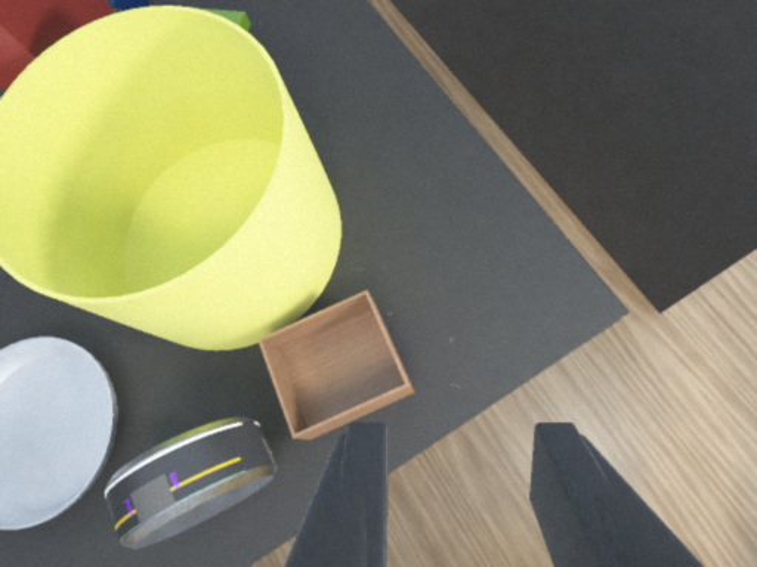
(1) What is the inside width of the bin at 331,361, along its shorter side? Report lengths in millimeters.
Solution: 58 mm
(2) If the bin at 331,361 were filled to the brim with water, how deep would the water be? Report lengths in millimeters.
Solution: 36 mm
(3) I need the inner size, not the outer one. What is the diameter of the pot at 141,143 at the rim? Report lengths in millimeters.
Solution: 160 mm
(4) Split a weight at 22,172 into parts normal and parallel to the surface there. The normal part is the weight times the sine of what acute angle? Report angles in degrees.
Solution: 0 degrees
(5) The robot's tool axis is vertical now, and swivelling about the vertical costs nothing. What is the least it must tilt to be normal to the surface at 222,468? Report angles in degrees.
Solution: 43 degrees
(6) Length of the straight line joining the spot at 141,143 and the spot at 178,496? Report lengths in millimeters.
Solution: 242 mm
